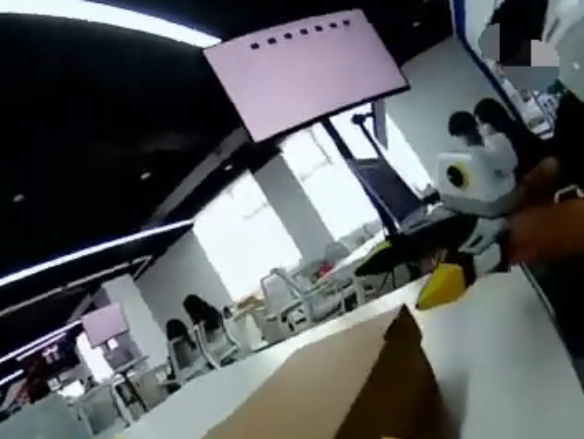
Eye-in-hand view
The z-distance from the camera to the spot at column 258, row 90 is 97.3cm.
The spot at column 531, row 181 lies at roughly 31.1cm from the camera.
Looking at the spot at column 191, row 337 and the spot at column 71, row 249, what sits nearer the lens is the spot at column 191, row 337.
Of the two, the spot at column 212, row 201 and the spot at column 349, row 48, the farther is the spot at column 212, row 201.
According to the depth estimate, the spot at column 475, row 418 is 22.7cm from the camera.
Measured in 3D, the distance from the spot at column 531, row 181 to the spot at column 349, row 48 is 92.6cm.
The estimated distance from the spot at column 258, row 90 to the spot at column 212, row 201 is 505.6cm.
